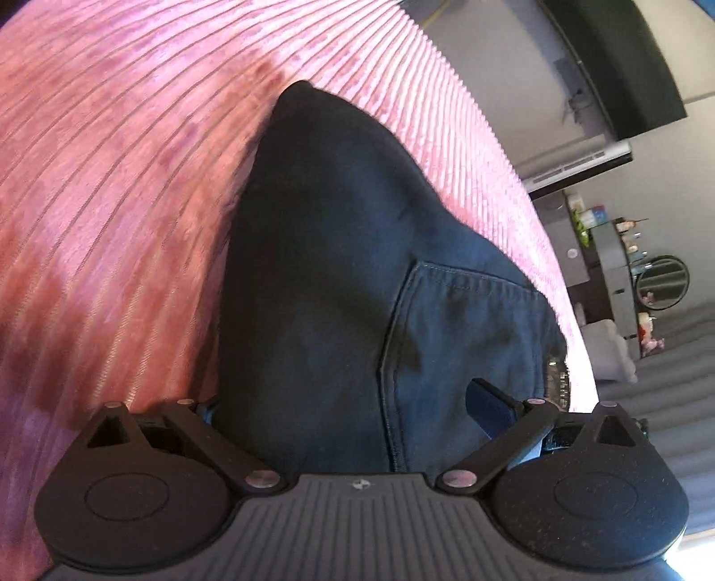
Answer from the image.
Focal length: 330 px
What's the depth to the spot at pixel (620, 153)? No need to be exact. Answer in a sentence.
It's 4 ft away.
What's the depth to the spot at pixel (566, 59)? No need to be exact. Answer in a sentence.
It's 4 ft away.
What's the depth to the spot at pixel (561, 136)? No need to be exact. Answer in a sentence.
It's 5 ft away.
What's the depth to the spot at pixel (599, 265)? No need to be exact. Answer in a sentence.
It's 5 ft away.
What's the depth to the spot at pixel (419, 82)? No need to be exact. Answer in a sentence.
It's 1 ft away.
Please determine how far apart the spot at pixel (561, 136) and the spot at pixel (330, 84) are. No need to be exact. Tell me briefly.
Straight line: 7 ft.
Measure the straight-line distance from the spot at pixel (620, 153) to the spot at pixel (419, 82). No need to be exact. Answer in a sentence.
They're about 5 ft apart.
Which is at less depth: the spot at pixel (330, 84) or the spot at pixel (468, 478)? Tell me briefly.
Closer: the spot at pixel (468, 478)
